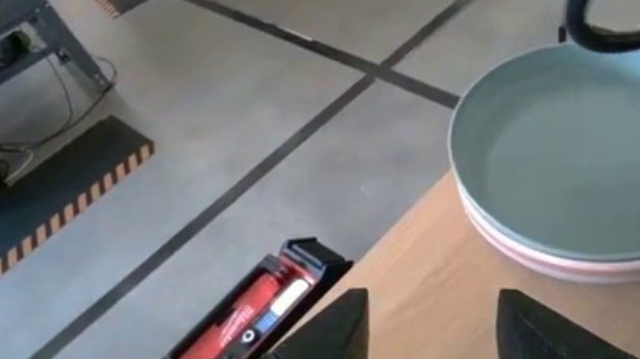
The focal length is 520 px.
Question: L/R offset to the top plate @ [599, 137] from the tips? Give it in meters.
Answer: 0.134 m right

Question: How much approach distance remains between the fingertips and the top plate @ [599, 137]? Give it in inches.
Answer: 10.4 in

